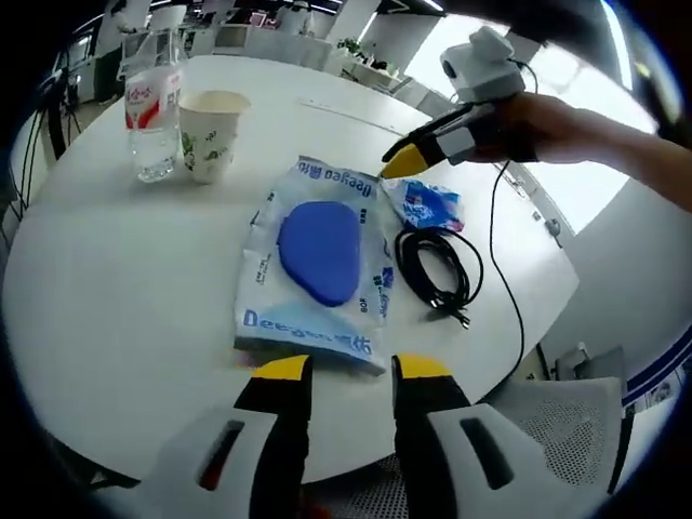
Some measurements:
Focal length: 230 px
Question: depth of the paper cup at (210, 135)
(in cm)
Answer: approx. 14.4 centimeters

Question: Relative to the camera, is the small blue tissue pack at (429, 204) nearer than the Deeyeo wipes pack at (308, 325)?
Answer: no

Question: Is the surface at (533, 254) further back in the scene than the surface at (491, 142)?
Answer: yes

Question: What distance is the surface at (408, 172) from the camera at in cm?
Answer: approx. 21.2 centimeters

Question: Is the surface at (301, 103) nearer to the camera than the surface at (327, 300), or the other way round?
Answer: the surface at (327, 300)

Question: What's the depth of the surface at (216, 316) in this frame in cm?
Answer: approx. 13.0 centimeters

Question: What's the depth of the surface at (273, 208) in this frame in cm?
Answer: approx. 18.9 centimeters

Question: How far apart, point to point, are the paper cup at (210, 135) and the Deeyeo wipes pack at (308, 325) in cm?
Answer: approx. 17.3 centimeters

